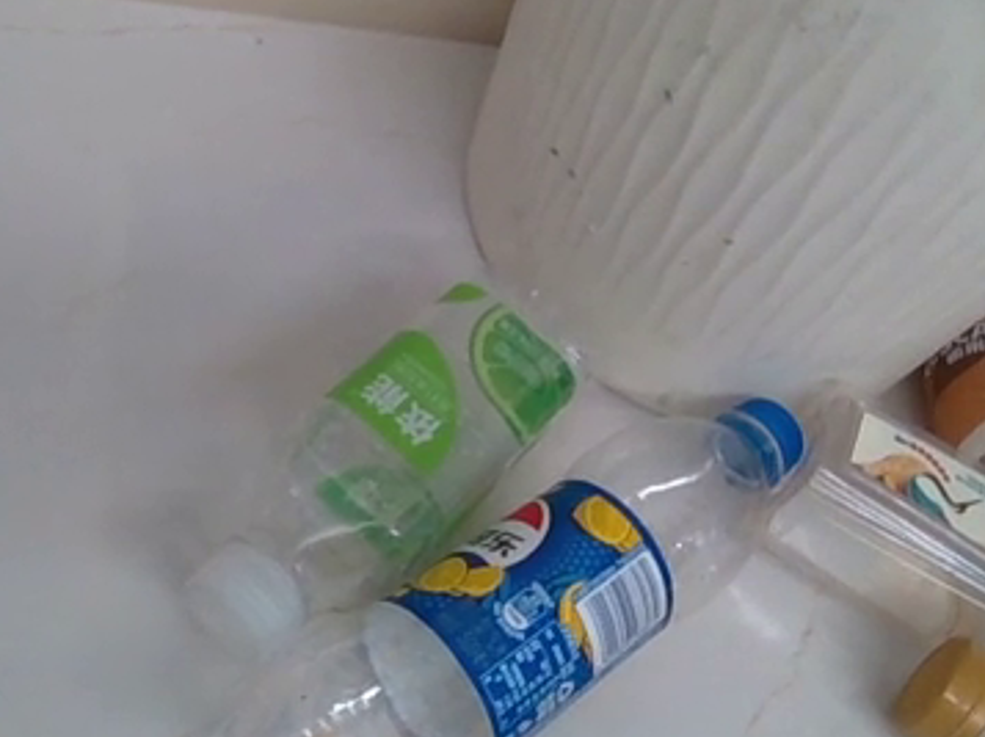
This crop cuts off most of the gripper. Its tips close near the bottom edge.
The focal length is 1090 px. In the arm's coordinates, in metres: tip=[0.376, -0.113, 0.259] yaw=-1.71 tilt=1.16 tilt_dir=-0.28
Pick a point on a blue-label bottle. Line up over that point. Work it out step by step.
Blue-label bottle: at (478, 666)
Spot straight below the gripper: below the image
Offset right in the image: about 0.058 m
Offset up in the image: about 0.080 m
Image right, in the arm's axes = (cos(yaw), sin(yaw)) = (cos(-1.71), sin(-1.71)) = (-0.139, -0.990)
Image up, in the arm's axes = (-sin(yaw), cos(yaw)) = (0.990, -0.139)
Move = offset right * image right + offset up * image up = 0.058 * (-0.139, -0.990) + 0.080 * (0.990, -0.139) = (0.071, -0.069) m
Goal = tip + move = (0.376, -0.113) + (0.071, -0.069) = (0.447, -0.182) m
Length of the move = sqrt(0.071^2 + (-0.069)^2) = 0.099 m
Lined up to begin with (within 0.02 m)? 0.099 >= 0.02, so no
